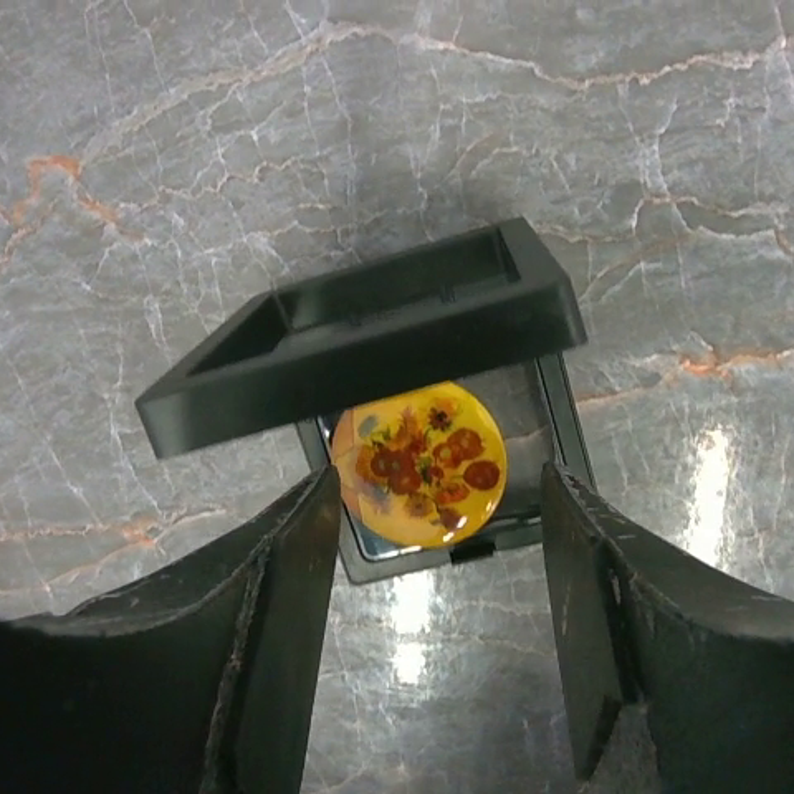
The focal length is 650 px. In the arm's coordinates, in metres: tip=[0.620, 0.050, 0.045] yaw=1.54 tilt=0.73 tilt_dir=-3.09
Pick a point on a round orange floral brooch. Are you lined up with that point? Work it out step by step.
Round orange floral brooch: at (419, 463)
Spot straight below the gripper: (441, 472)
Gap right in the picture ≈ -0.005 m
Gap up in the picture ≈ 0.002 m
Picture right, in the arm's axes = (cos(yaw), sin(yaw)) = (cos(1.54), sin(1.54)) = (0.031, 1.000)
Picture up, in the arm's axes = (-sin(yaw), cos(yaw)) = (-1.000, 0.031)
Move = gap right · picture right + gap up · picture up = -0.005 · (0.031, 1.000) + 0.002 · (-1.000, 0.031) = (-0.002, -0.005) m
Goal = tip + move = (0.620, 0.050) + (-0.002, -0.005) = (0.618, 0.045) m
Distance to move = √((-0.002)² + (-0.005)²) = 0.005 m
Lined up (within 0.02 m)? 0.005 < 0.02, so yes
